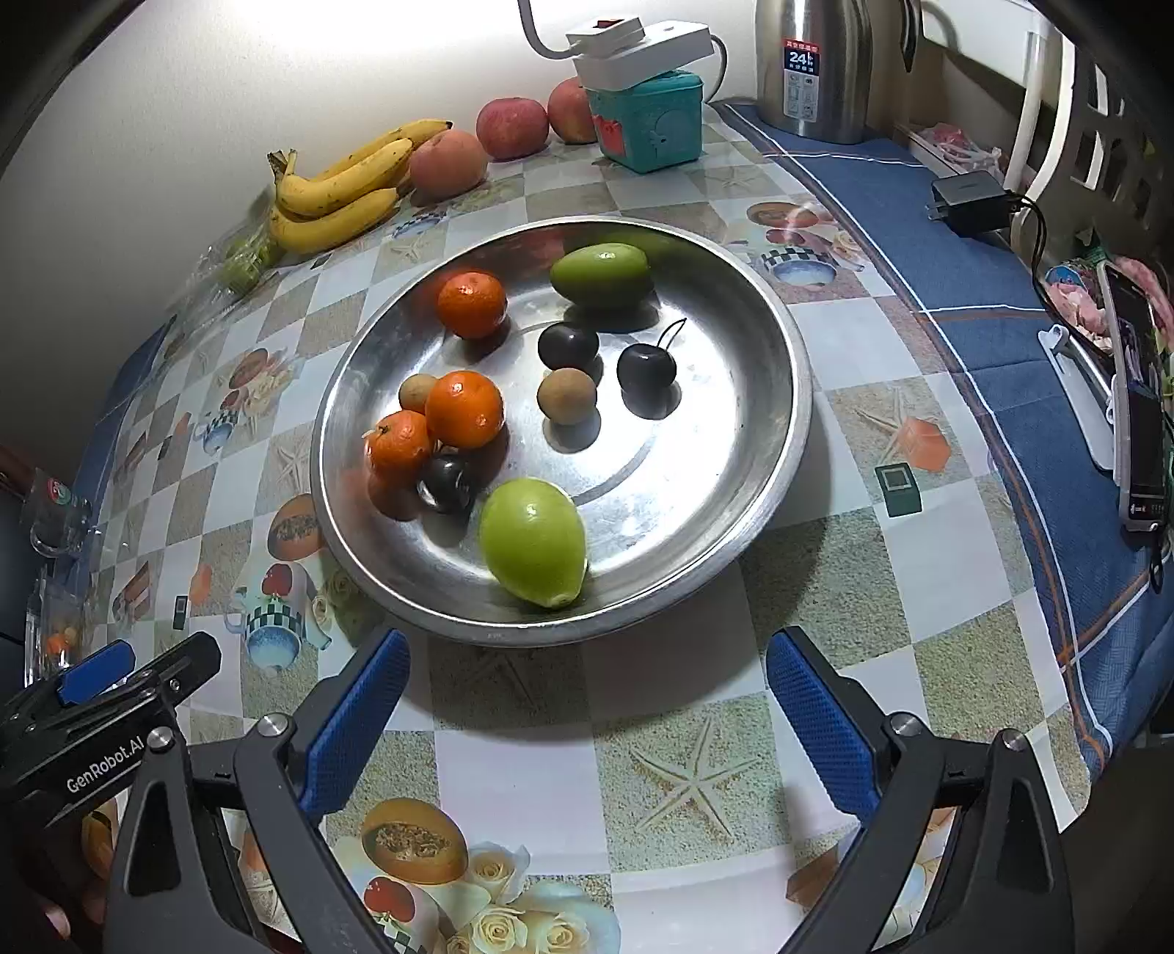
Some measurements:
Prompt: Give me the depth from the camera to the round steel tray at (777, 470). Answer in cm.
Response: Approximately 15.0 cm

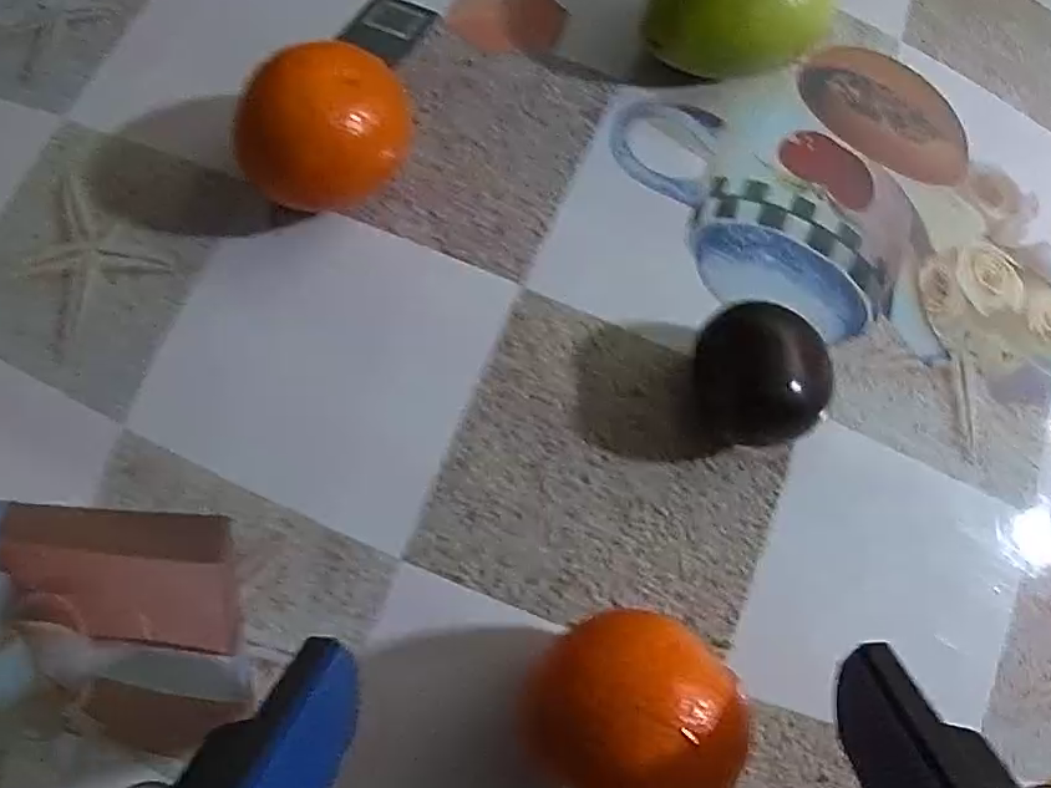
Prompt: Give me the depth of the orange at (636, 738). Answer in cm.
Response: Approximately 10.8 cm

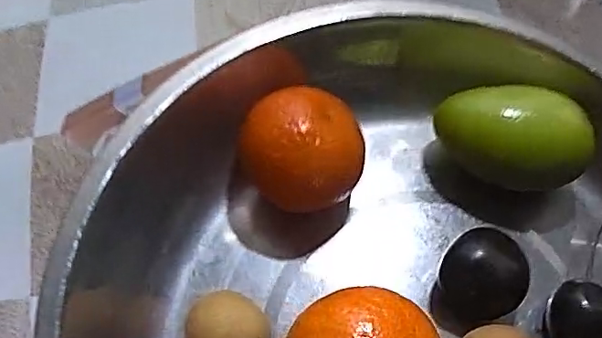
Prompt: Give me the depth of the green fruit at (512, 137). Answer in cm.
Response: Approximately 17.8 cm

